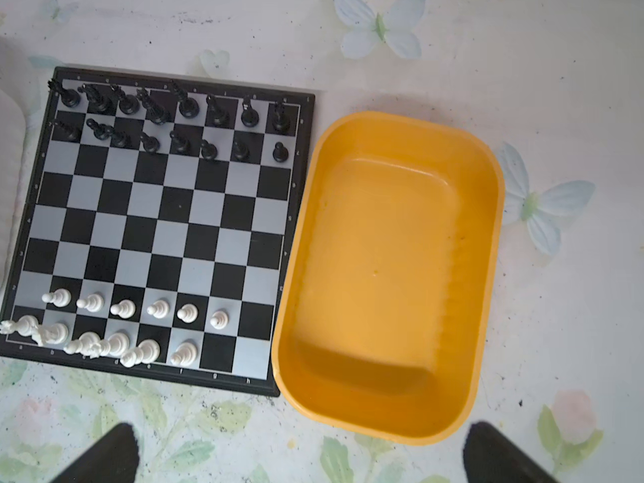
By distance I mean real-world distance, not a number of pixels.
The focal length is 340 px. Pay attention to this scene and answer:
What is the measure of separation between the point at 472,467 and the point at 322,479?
0.279 m

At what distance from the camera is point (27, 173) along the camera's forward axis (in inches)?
13.63

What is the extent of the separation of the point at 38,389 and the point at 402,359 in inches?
14.20

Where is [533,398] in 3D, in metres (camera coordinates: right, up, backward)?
(0.201, -0.141, -0.335)

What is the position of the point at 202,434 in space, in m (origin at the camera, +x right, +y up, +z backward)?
(-0.117, -0.174, -0.317)

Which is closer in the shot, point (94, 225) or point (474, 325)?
point (474, 325)

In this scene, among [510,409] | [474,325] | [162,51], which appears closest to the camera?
[474,325]

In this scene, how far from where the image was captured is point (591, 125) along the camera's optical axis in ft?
1.243

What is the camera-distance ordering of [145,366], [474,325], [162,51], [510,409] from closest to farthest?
[474,325], [145,366], [510,409], [162,51]

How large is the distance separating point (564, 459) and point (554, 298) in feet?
0.459

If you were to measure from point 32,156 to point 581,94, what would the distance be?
595 millimetres

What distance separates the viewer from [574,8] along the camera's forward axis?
15.70 inches

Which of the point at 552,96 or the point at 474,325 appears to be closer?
the point at 474,325

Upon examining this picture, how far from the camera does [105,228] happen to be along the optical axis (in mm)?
325

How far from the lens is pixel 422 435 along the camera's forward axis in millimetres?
266

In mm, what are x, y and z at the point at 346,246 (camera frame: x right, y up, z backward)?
(23, -5, -344)

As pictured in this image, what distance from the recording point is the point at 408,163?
0.353 m

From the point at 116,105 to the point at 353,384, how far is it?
362mm

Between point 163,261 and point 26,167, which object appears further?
point 26,167

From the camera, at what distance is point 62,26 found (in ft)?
1.228

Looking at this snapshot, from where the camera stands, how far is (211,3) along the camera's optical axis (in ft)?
1.262

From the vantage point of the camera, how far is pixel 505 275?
35.1cm

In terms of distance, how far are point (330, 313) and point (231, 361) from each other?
103 millimetres
